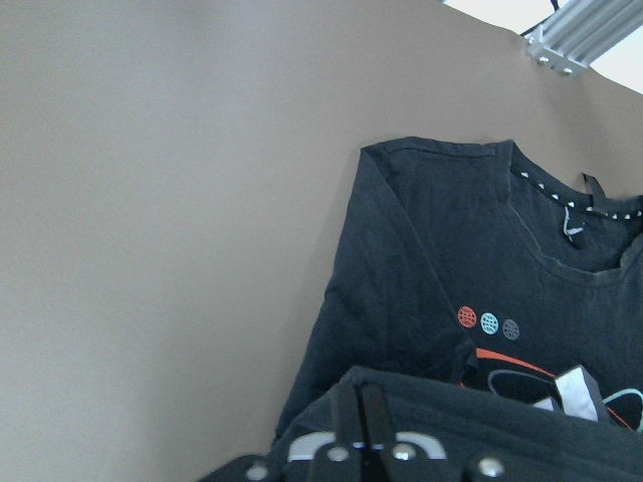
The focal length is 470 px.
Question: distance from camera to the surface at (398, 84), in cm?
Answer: 46.4 cm.

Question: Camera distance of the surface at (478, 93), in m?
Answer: 0.500 m.

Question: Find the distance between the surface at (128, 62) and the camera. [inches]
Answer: 14.5 in.

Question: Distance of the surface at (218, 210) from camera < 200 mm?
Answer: Nope.

